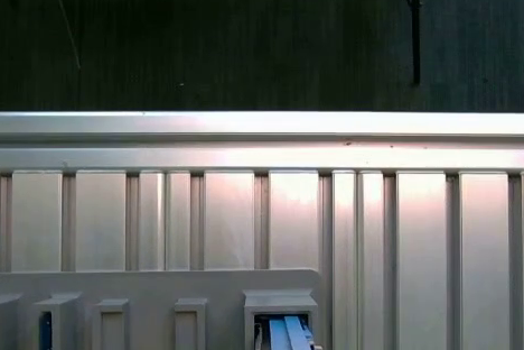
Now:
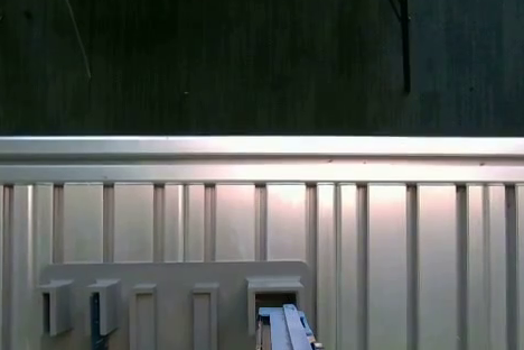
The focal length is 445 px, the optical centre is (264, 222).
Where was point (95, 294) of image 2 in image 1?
[46, 314]
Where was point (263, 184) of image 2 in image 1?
[265, 172]
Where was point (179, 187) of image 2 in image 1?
[158, 177]
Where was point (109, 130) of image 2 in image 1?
hidden
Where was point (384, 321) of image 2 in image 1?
[418, 345]
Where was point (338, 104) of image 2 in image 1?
[344, 97]
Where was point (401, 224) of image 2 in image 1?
[439, 223]
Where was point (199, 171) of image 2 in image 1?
[184, 155]
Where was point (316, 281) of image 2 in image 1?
[331, 294]
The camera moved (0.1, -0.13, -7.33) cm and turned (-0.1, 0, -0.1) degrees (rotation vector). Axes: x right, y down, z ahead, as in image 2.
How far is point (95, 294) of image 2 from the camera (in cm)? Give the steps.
Same point in image 1: (46, 314)
Lens distortion: small
With the camera's turn undone = (46, 314) rotated by (0.1, 0, 0.1) degrees = (46, 313)
Shift in x = 46 − 95 = -49 px
Pixels from centre = 46 − 264 = -218 px
Depth = (focal length × move right − pixels from centre × move ahead) / shift = (445 × 0.1 − (-218) × (-7.33)) / (-49) = (44.5 − 1597.94) / (-49) = -1553.44 / (-49) = 31.7 cm
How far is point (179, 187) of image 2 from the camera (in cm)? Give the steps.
Same point in image 1: (158, 177)
Lens distortion: small
With the camera's turn undone = (158, 177) rotated by (0.1, 0, 0.1) degrees = (158, 176)
Shift in x = 158 − 179 = -21 px
Pixels from centre = 158 − 264 = -106 px
Depth = (focal length × move right − pixels from centre × move ahead) / shift = (445 × 0.1 − (-106) × (-7.33)) / (-21) = (44.5 − 776.98) / (-21) = -732.48 / (-21) = 34.9 cm
